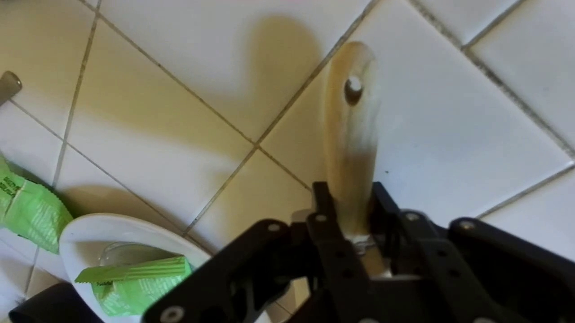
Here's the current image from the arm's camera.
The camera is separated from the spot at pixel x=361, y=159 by fifteen centimetres.
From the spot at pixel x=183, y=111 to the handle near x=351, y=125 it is eleven centimetres.
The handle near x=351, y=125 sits fourteen centimetres from the camera.
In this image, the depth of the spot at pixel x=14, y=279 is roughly forty-three centimetres.
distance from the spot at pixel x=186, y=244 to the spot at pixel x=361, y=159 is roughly fourteen centimetres
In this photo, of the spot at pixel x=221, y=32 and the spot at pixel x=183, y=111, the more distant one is the spot at pixel x=183, y=111.
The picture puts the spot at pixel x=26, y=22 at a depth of twenty centimetres.
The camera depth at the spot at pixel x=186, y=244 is twenty-three centimetres.
